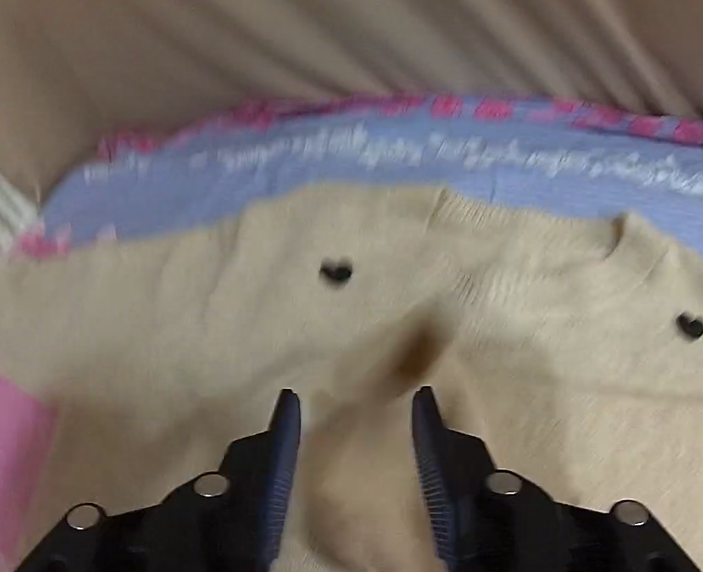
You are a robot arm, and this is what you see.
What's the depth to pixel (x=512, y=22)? In camera coordinates, pixel (x=512, y=22) has a depth of 11 inches.
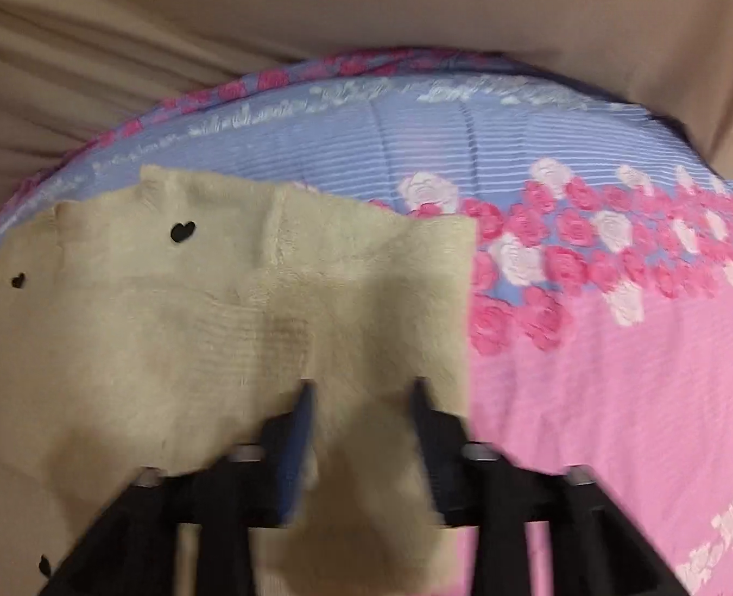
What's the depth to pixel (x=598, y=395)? In camera coordinates, pixel (x=598, y=395) has a depth of 6 inches.
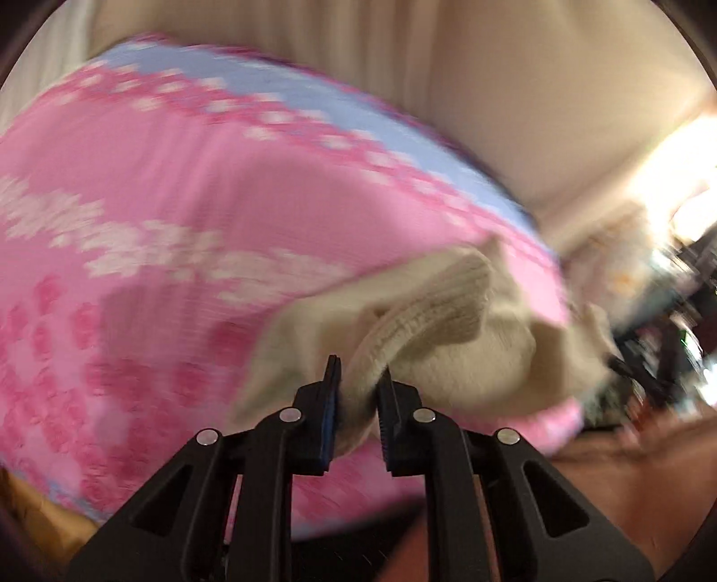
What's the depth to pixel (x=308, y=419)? In camera coordinates, pixel (x=308, y=419) has a depth of 3 inches.
